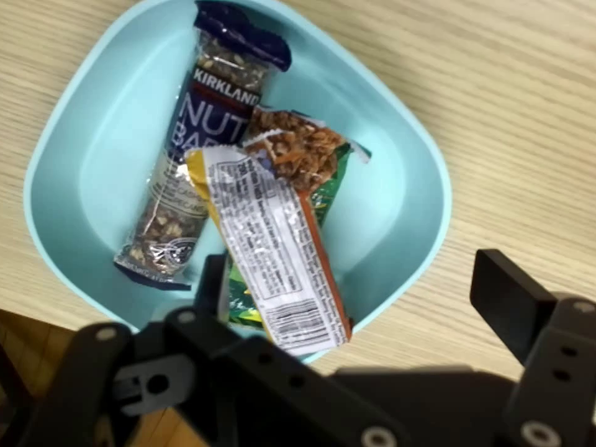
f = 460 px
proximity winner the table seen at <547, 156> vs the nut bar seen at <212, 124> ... the nut bar
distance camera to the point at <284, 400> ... 0.081 m
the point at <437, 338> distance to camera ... 0.289 m
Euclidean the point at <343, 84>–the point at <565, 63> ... 0.097 m
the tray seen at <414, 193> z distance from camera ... 0.232 m
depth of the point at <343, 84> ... 0.212 m
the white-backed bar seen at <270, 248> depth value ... 0.198 m
